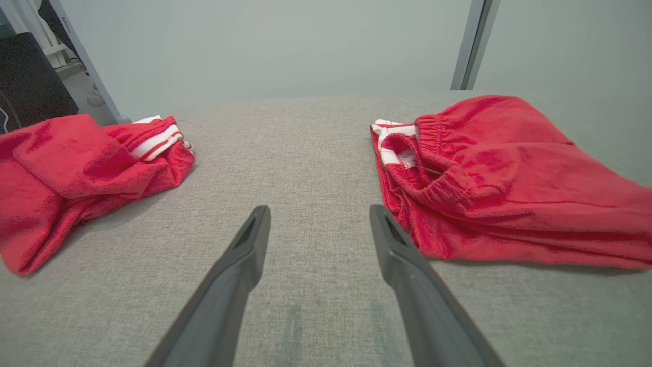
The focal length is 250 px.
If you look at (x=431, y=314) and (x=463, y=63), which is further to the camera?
(x=463, y=63)

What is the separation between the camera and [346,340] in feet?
0.445

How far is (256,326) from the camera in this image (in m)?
0.144

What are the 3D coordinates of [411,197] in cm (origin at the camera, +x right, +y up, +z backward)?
(5.7, 0.0, -16.4)

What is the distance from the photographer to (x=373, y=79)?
65.7cm

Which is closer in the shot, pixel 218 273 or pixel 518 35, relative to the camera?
pixel 218 273

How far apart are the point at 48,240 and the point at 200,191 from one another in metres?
0.120

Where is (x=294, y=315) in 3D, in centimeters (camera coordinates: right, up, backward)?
(-1.8, -7.0, -14.6)

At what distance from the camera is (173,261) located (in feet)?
0.581

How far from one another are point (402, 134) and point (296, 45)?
529 mm

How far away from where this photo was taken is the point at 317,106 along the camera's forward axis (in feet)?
1.195

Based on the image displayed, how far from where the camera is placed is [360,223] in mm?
187

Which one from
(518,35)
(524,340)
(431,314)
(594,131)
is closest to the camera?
(431,314)

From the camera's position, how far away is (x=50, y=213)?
7.29 inches

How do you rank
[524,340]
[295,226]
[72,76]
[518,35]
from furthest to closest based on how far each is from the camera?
[72,76] → [518,35] → [295,226] → [524,340]

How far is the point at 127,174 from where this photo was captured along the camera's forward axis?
0.202 metres

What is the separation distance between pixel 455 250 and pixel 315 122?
0.750 ft

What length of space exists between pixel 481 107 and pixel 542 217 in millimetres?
118

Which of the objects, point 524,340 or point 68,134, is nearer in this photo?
point 524,340

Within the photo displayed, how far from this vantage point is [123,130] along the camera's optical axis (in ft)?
0.749

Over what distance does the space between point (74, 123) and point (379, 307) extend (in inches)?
11.05

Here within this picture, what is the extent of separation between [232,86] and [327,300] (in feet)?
2.268

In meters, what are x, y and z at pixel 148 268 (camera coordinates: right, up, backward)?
(-0.126, -0.051, -0.175)
